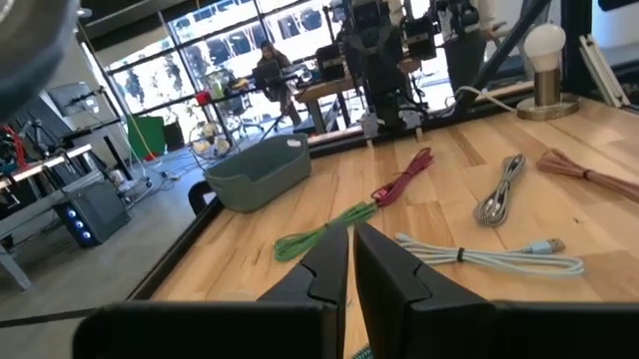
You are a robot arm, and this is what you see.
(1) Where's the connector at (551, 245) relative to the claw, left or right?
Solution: right
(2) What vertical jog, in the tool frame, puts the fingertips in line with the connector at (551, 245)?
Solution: 10.6 cm down
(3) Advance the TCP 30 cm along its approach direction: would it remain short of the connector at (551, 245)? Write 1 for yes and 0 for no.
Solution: 0
